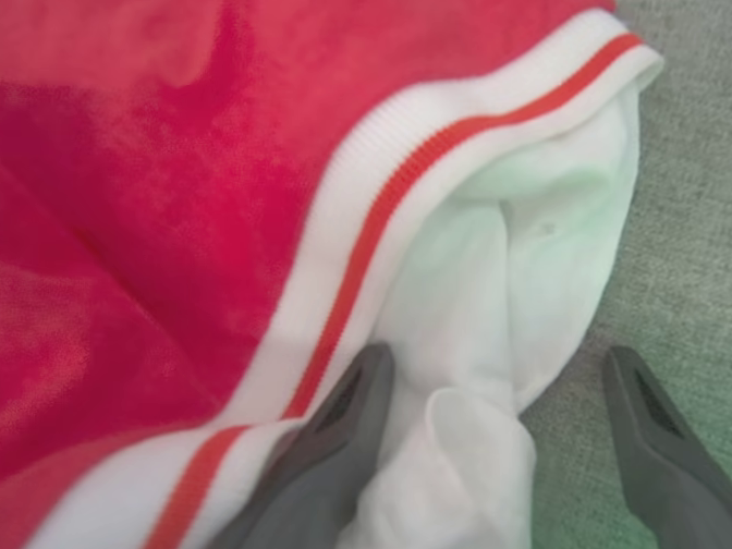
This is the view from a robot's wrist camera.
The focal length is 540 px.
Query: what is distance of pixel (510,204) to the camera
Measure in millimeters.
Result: In this image, the depth of pixel (510,204) is roughly 91 mm.
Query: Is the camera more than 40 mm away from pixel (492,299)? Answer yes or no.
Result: yes
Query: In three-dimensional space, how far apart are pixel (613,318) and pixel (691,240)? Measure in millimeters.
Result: distance from pixel (613,318) to pixel (691,240) is roughly 20 mm
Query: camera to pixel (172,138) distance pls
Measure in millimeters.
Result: From where the picture was taken, pixel (172,138) is about 98 mm away.
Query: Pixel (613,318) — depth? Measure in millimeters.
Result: Measured from the camera, pixel (613,318) is 89 mm away.
